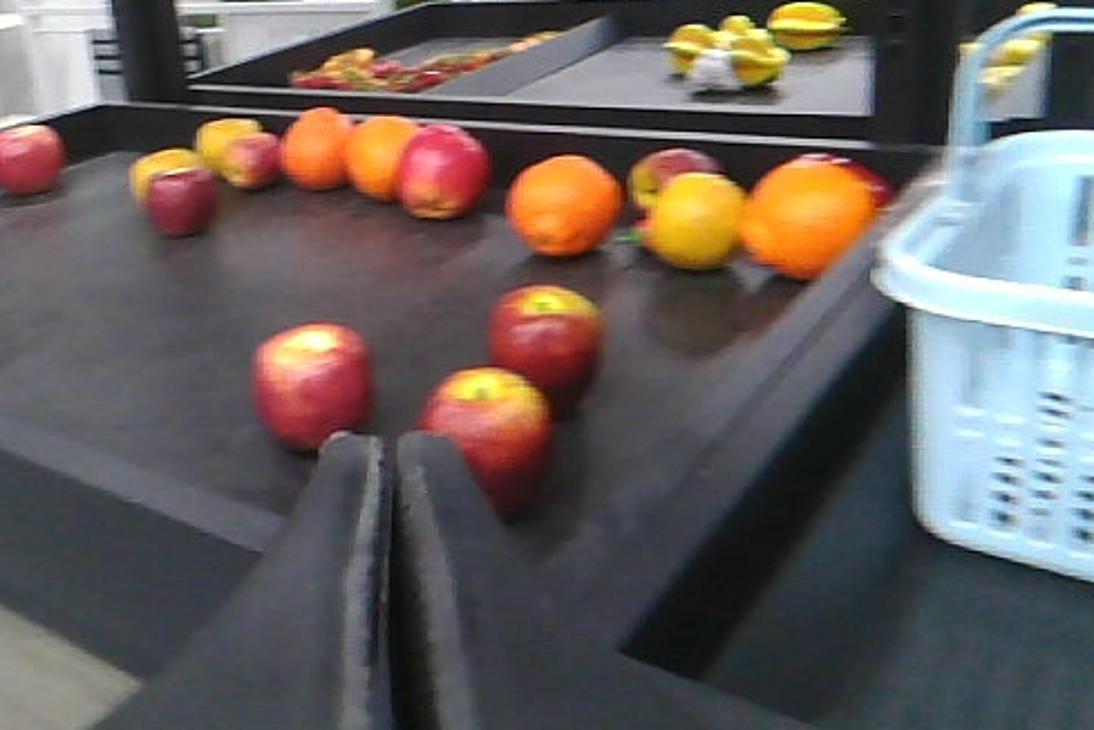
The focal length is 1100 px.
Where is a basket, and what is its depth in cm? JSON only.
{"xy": [1010, 466], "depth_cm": 51.2}
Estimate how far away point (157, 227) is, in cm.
118.9
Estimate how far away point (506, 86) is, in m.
1.674
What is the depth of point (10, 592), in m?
0.778
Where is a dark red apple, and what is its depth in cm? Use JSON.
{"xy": [549, 330], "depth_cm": 68.5}
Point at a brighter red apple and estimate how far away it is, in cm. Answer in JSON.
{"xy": [314, 366], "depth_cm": 68.5}
